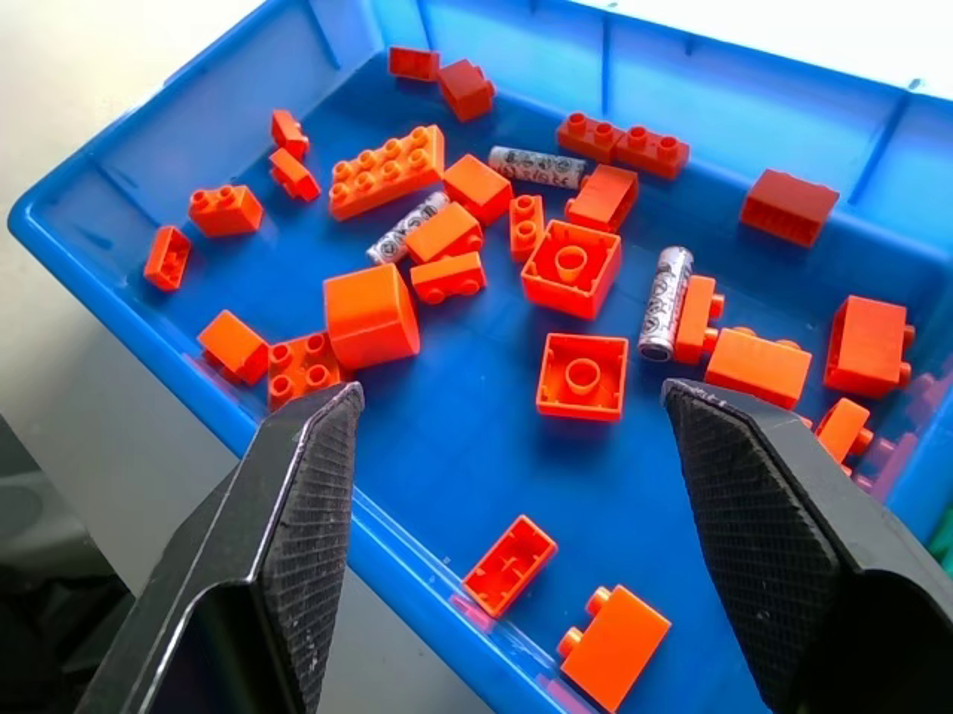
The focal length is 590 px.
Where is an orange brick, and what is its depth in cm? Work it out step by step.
Location: (389, 171)
Opposite edges: (330, 195), (442, 148)
Size in the image = √((442 − 330)² + (195 − 148)²) = 121 px
Actual size ≈ 6.0 cm
Distance = focal length × actual size ÷ size in the image = 590 × 6.0 ÷ 121 = 29.3 cm
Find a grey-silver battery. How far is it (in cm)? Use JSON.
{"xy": [673, 271], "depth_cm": 21.5}
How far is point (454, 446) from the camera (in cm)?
21.8
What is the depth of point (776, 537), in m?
0.068
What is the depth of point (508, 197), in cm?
26.3
